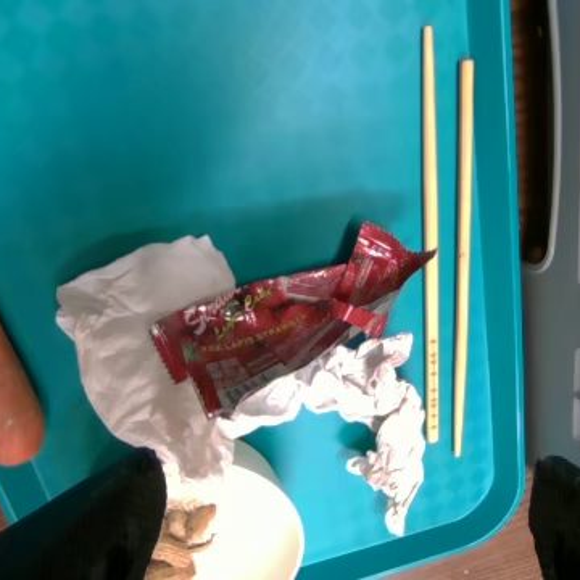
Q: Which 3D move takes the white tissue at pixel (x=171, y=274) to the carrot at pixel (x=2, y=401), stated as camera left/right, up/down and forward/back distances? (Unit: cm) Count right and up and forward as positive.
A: [-7.8, -6.1, -0.9]
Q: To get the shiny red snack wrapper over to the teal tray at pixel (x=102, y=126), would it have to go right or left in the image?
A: left
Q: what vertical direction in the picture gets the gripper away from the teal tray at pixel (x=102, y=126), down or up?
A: down
